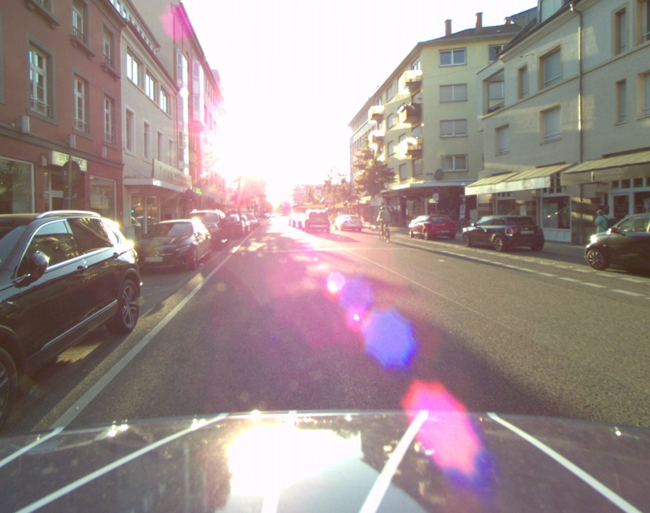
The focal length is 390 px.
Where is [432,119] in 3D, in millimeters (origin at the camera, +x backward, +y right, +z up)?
(-33874, 9325, 12023)

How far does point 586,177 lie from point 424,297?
12.4 m

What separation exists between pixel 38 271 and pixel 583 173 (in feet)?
58.6

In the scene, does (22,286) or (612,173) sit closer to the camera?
(22,286)

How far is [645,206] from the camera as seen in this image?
15190 mm

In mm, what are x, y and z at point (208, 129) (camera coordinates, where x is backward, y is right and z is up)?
(-37503, -11903, 12895)

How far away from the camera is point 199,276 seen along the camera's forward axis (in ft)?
34.3

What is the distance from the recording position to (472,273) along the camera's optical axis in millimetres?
10684

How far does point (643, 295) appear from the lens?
330 inches

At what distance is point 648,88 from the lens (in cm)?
1458

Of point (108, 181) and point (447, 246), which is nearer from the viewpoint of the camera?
point (108, 181)

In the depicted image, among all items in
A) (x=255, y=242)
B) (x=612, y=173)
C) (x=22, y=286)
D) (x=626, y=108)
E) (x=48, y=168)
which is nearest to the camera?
(x=22, y=286)

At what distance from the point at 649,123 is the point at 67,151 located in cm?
1990

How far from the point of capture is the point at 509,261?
1337cm

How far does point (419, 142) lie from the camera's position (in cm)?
3458

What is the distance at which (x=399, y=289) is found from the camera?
8.17m

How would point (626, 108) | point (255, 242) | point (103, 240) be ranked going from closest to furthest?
point (103, 240)
point (626, 108)
point (255, 242)

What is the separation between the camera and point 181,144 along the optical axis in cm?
2721

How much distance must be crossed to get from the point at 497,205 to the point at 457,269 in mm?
15384

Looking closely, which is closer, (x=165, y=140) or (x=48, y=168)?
(x=48, y=168)

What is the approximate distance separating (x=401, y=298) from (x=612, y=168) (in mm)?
11958

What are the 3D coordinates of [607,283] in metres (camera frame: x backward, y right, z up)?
(-9.72, 6.50, -0.56)

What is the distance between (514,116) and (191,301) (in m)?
21.2
